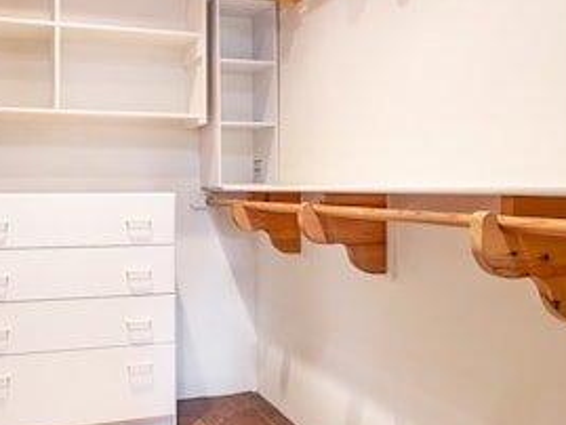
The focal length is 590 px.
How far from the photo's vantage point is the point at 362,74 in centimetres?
194

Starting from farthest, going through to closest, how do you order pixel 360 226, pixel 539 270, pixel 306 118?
pixel 306 118 → pixel 360 226 → pixel 539 270

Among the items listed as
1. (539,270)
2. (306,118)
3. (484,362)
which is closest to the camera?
(539,270)

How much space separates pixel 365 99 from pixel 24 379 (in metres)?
1.55

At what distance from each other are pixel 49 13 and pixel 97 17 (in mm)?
201

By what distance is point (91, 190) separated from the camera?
2.50m

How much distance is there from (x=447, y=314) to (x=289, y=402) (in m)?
1.11

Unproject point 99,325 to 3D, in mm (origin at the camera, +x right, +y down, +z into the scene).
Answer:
(-699, 423, 2182)

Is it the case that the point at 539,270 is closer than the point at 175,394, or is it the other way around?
the point at 539,270

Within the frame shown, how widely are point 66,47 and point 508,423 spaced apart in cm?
209

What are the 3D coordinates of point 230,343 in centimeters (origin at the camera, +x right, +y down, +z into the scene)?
(-26, 62, 279)

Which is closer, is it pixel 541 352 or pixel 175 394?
pixel 541 352

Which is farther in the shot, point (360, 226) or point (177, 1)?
point (177, 1)

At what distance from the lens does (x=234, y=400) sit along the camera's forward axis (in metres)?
2.72

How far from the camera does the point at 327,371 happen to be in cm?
221

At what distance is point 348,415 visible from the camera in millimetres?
2066

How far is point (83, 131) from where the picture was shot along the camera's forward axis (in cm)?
247

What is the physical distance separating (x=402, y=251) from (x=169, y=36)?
4.36ft

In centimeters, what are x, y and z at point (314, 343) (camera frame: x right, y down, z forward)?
(11, 50, 231)

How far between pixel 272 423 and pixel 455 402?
3.53ft

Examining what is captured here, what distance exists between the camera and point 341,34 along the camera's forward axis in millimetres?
2049

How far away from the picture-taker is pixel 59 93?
2.32 metres

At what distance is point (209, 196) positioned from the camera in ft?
8.83
